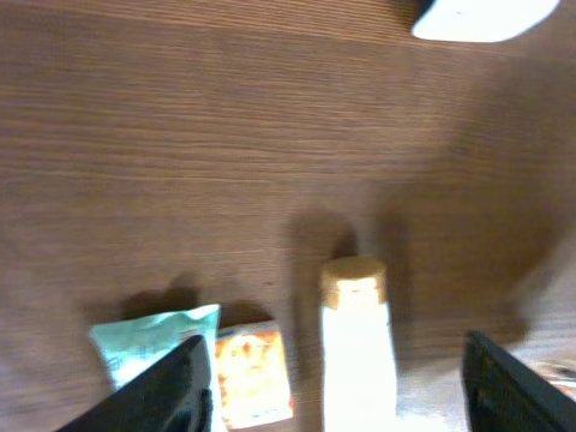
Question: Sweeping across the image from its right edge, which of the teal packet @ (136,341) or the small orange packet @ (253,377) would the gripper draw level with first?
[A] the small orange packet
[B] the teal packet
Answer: [A]

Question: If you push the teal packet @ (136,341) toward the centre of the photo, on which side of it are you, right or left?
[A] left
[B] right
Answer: [A]

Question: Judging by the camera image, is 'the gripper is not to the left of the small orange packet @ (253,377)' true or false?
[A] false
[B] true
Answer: [B]

